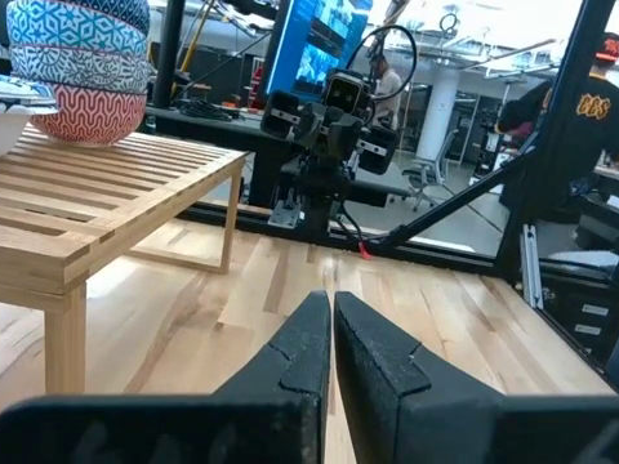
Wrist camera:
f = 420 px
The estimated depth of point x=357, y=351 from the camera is 7.9 cm.
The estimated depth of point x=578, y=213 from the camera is 77.9 cm.
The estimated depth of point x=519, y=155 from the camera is 71.8 cm.
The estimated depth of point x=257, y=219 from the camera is 77.0 cm.
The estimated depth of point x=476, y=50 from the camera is 398.9 cm.
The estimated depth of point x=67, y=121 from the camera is 36.0 cm.
